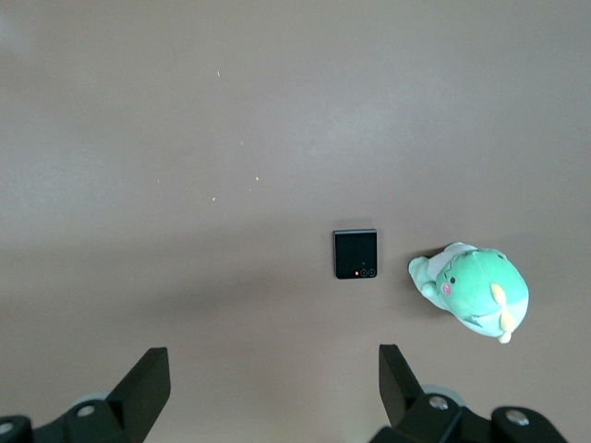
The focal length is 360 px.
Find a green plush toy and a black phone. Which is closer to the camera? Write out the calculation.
Green plush toy: at (476, 289), depth ≈ 43.7 cm
Black phone: at (355, 254), depth ≈ 59.6 cm
Compare the depths: 43.7 < 59.6
Closer to the camera: green plush toy
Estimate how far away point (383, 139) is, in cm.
58.3
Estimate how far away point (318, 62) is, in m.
0.57
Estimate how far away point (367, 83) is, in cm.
57.0
